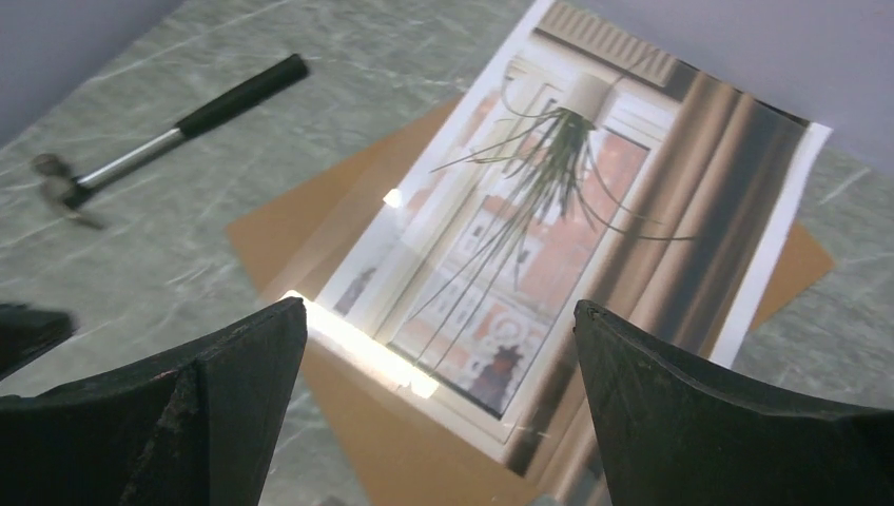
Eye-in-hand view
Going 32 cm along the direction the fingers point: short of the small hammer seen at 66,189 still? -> nope
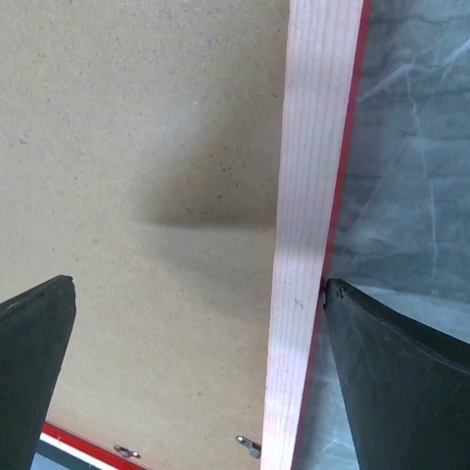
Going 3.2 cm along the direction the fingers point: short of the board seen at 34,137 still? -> yep
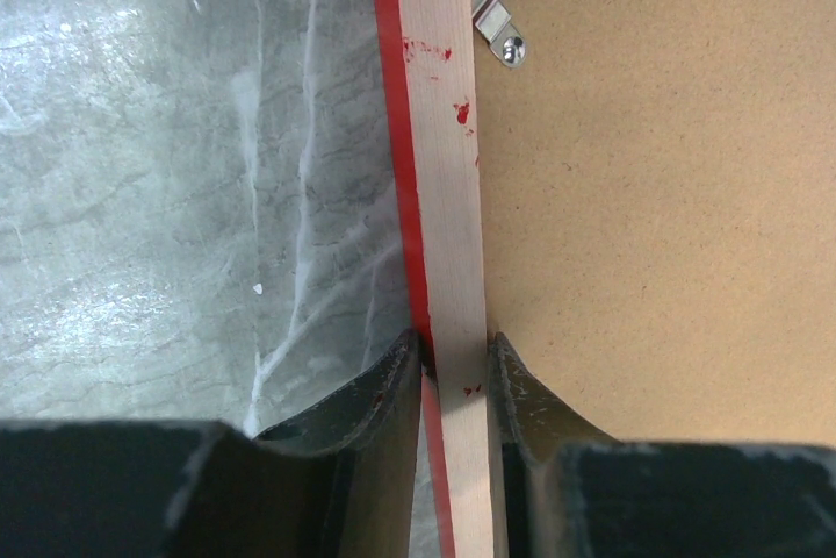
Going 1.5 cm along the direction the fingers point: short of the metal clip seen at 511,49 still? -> yep
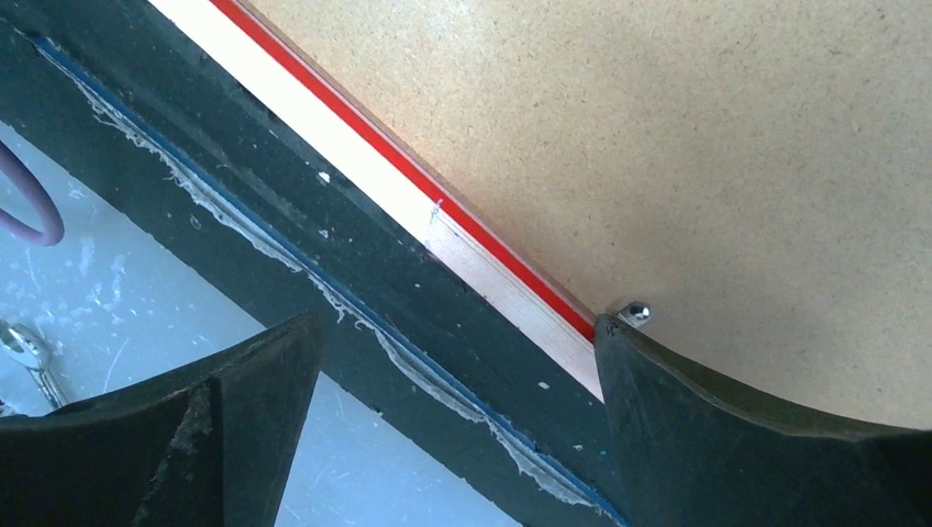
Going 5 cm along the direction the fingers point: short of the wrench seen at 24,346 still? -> yep
